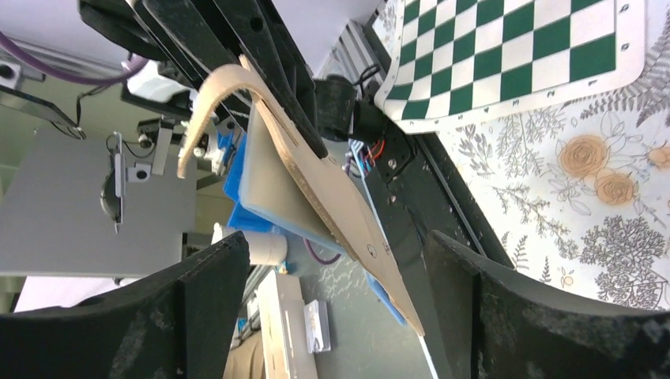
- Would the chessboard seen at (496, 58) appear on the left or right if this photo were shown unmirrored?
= right
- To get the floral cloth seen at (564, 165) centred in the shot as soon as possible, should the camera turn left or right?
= right
